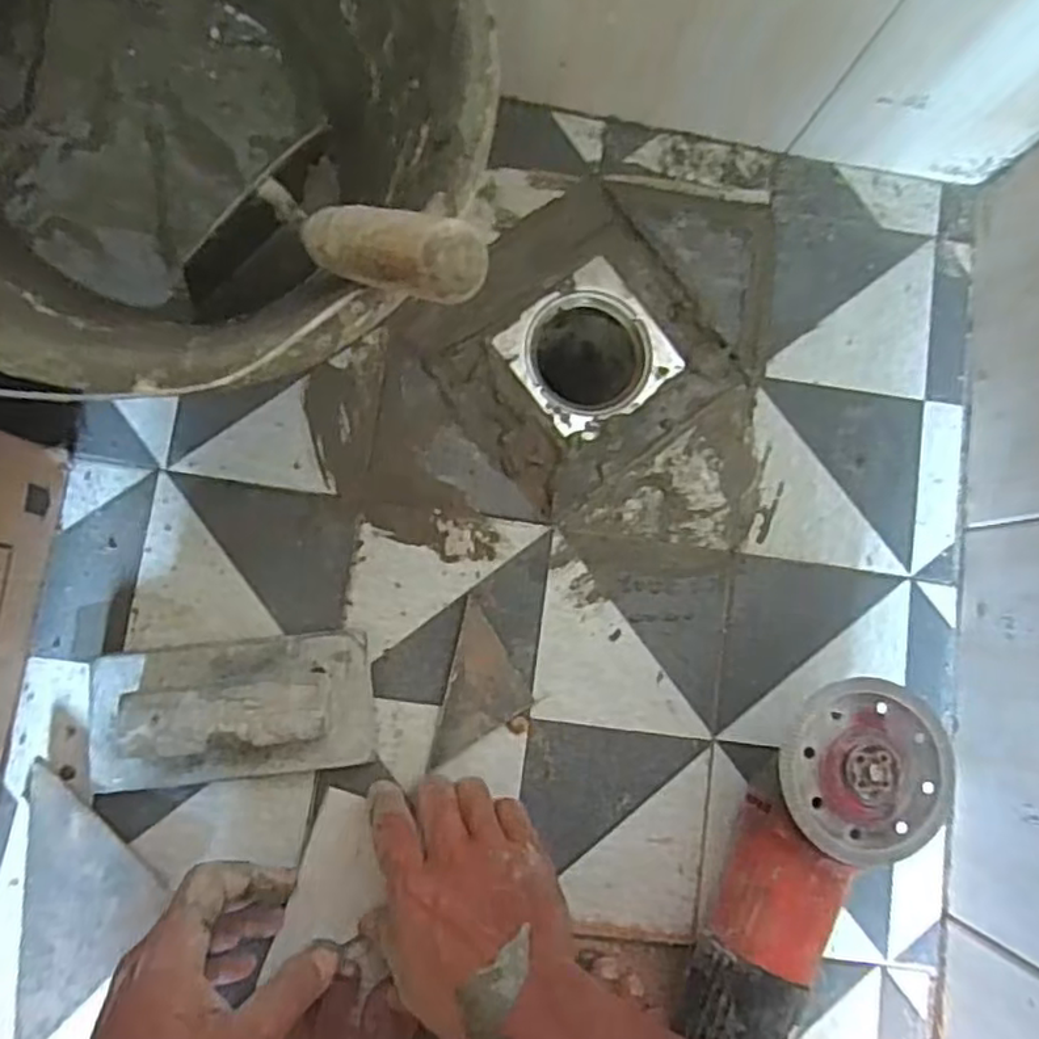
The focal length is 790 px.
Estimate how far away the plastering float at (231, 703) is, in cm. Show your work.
Endpoints: (88, 726), (374, 697)
Physical size ≈ 16.8 cm
Size in pixels = √((374 − 88)² + (726 − 697)²) = 287 px
Distance from the camera = focal length × physical size ÷ size in pixels = 790 × 16.8 ÷ 287 = 46.2 cm
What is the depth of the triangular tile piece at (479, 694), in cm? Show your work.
Endpoints: (476, 599), (436, 771)
Physical size ≈ 11.1 cm
Size in pixels = √((476 − 436)² + (771 − 599)²) = 177 px
Distance from the camera = focal length × physical size ÷ size in pixels = 790 × 11.1 ÷ 177 = 49.5 cm
